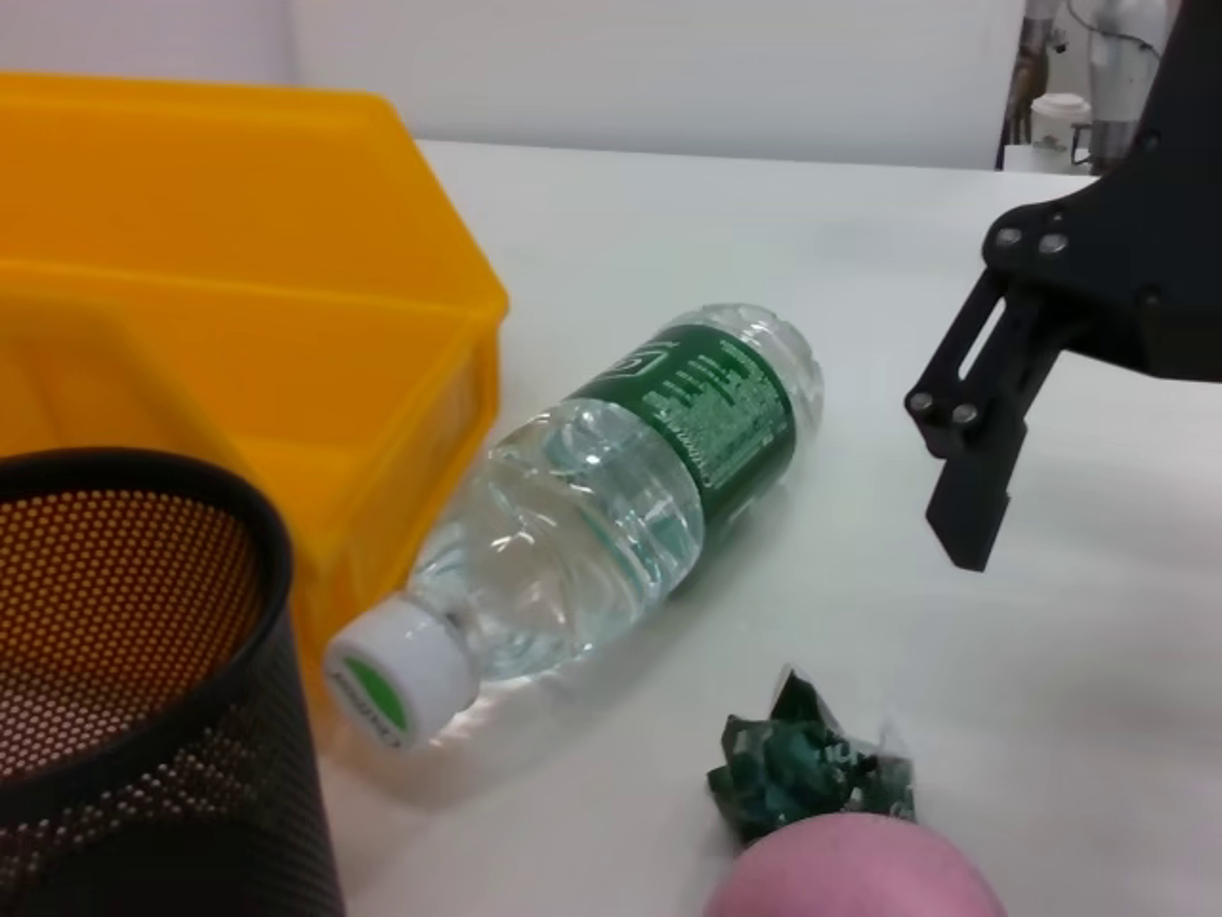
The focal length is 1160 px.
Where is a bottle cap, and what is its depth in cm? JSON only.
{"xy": [396, 667], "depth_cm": 25.2}
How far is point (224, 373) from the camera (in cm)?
38.4
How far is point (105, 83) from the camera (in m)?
0.354
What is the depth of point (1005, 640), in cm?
31.7
